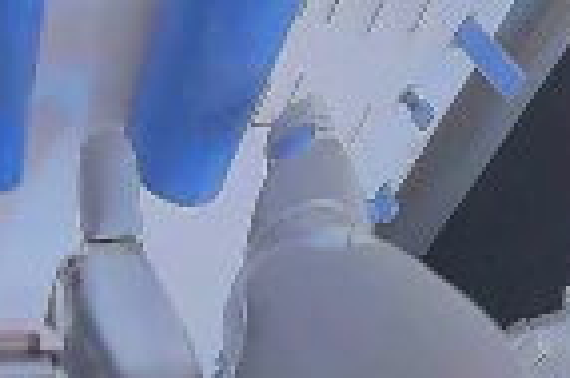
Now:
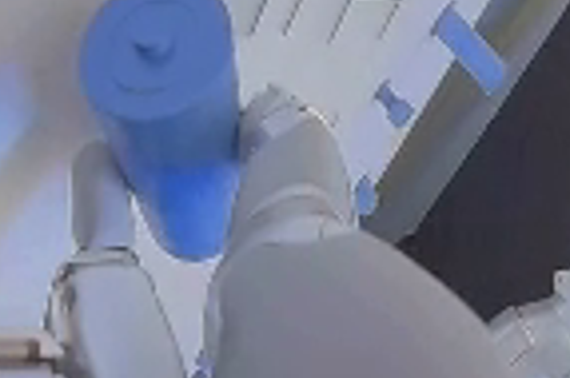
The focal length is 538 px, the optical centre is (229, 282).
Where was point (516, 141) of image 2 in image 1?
[526, 161]
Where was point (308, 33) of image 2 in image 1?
[348, 22]
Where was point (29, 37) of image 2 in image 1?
out of view
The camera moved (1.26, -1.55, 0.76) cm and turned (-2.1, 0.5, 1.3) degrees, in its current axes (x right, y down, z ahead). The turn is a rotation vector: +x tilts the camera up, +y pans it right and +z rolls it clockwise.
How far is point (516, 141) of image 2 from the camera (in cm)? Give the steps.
Match in image 1: (526, 161)
Lens distortion: too large to triangulate
Depth by eye ~ 74.1 cm
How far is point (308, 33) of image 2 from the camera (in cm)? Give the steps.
Match in image 1: (348, 22)
Lens distortion: too large to triangulate
Depth by eye ~ 16.9 cm
